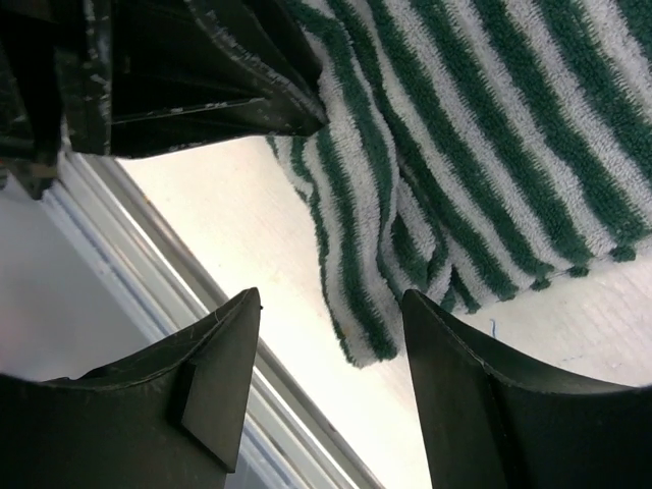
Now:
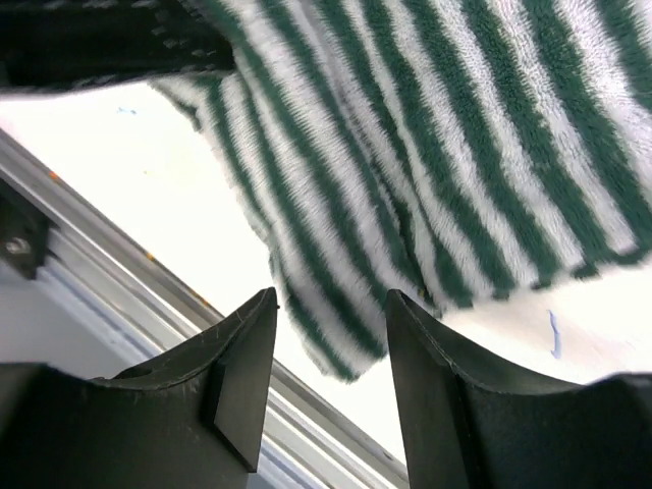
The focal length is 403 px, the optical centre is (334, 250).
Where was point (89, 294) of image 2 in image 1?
[85, 223]
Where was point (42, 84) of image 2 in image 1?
moved
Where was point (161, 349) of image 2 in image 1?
[142, 287]
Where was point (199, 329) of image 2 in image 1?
[178, 275]
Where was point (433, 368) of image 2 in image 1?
on the gripper
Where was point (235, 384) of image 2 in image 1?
on the gripper
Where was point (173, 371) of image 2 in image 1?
on the gripper
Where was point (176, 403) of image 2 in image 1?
on the gripper
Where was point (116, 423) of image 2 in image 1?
on the gripper
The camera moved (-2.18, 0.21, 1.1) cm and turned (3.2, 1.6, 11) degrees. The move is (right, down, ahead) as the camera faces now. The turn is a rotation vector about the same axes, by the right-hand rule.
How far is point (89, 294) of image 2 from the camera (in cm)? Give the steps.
In image 1: (85, 223)
Lens distortion: small
With the camera's turn undone = (85, 223) rotated by (-3.2, -1.6, -11) degrees = (71, 295)
Disparity in x = 71 - 89 = -18 px
Pixels from centre = 71 - 334 = -263 px
Depth = (focal length * move right - pixels from centre * move ahead) / disparity = (403 * (-2.18) - (-263) * 1.1) / (-18) = (-878.54 - (-289.3)) / (-18) = -589.24 / (-18) = 32.7 cm
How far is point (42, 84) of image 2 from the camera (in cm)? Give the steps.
In image 1: it moved, so can't triangulate
Depth by eye ≈ 11.7 cm
